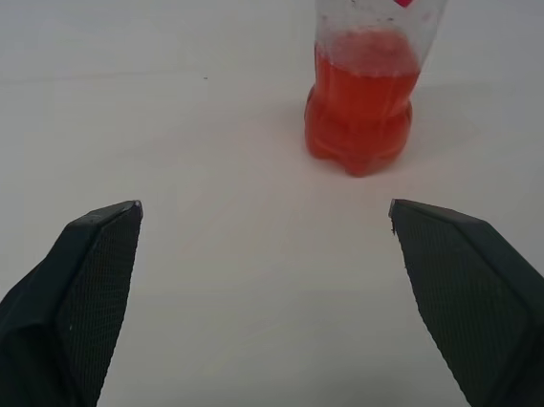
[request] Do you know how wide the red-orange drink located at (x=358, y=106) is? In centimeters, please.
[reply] Probably around 5.7 cm.
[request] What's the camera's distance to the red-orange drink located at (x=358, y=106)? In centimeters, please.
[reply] I'd say 19.9 cm.
